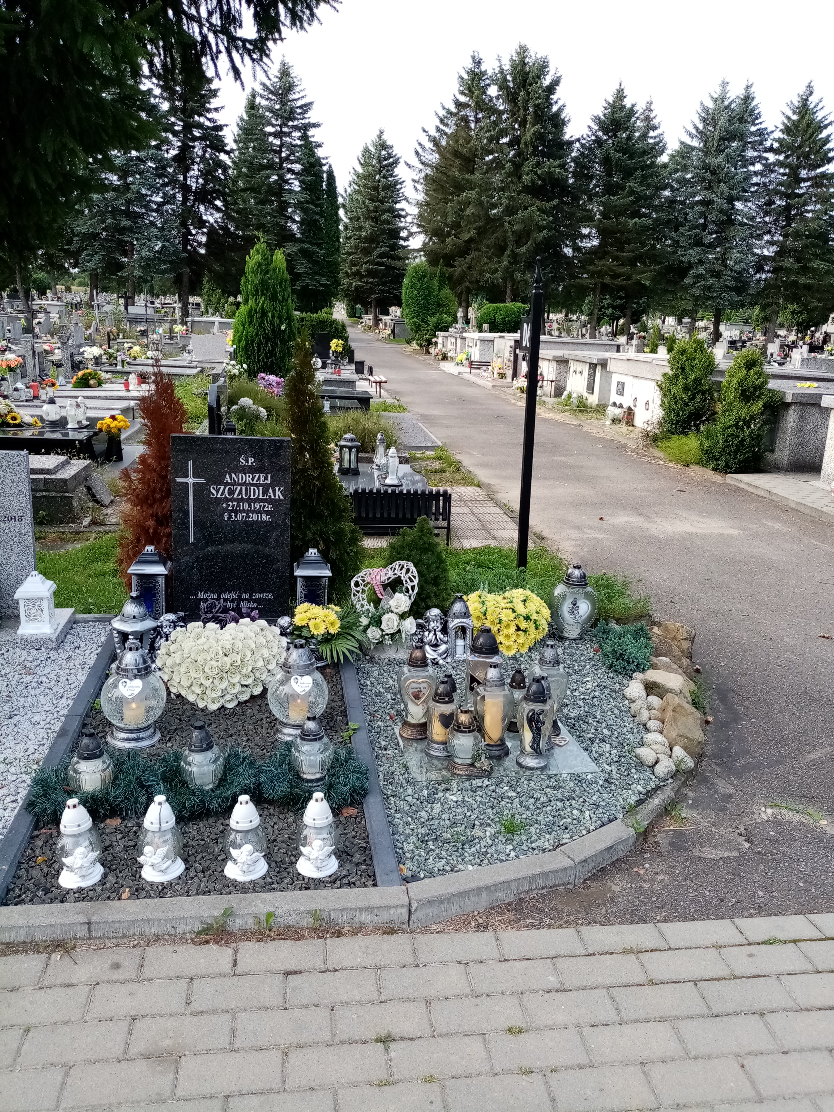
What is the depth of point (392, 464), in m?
6.21
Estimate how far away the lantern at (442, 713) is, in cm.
278.5
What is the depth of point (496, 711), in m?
2.66
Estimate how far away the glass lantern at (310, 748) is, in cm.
259.4
